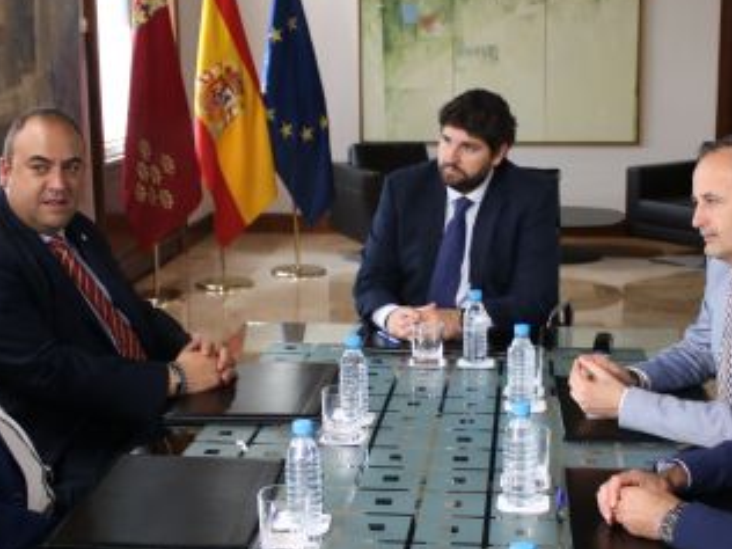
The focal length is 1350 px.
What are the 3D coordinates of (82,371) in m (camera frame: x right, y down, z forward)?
(-0.66, 0.23, 3.14)

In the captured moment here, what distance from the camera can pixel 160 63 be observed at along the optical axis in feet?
24.3

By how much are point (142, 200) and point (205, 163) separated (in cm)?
51

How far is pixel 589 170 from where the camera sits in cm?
985

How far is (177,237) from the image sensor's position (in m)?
9.29

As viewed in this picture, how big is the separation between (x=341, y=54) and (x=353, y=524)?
7.94m

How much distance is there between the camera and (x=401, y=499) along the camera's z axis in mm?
2253

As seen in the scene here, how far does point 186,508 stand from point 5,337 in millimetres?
1083

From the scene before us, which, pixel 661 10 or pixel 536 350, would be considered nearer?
pixel 536 350

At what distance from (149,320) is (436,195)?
1044mm

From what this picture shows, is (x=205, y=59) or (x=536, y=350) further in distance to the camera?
(x=205, y=59)

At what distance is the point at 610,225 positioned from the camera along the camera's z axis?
8941 millimetres

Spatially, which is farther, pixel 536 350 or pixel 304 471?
pixel 536 350

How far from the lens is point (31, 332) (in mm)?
3133

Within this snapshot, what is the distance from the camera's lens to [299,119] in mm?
8248

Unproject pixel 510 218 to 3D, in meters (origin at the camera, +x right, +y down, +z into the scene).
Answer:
(0.44, -0.17, 4.11)

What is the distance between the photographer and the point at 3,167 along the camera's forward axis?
3271 millimetres

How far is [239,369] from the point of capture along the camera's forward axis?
10.6 feet

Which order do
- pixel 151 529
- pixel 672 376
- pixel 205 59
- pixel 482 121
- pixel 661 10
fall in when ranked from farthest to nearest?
pixel 661 10, pixel 205 59, pixel 482 121, pixel 672 376, pixel 151 529

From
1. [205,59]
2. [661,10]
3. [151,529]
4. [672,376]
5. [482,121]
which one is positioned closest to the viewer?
[151,529]

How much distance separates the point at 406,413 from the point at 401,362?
49cm

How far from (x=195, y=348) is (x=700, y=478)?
131cm

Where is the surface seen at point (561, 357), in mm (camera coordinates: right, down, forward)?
(486, 207, 3334)
